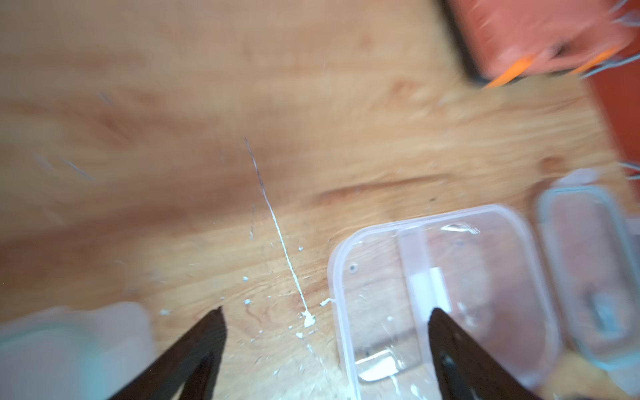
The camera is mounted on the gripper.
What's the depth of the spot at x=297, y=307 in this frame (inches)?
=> 8.2
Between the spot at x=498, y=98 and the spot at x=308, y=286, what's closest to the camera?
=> spot at x=308, y=286
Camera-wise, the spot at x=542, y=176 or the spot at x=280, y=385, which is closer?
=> spot at x=280, y=385
